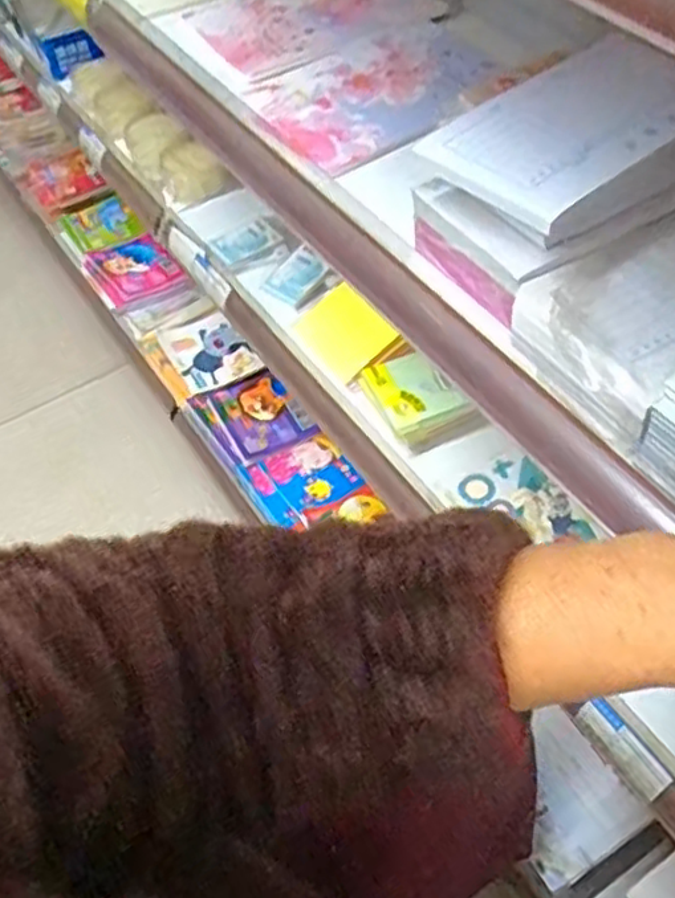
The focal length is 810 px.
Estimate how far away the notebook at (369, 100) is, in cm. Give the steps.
Endpoints: (276, 138), (473, 50)
Real span ≈ 18.0 cm
Span in pixels = sqrt((473 - 276)^2 + (138 - 50)^2) = 216 px
Depth = focal length * real span / span in pixels = 810 * 18.0 / 216 = 67.5 cm
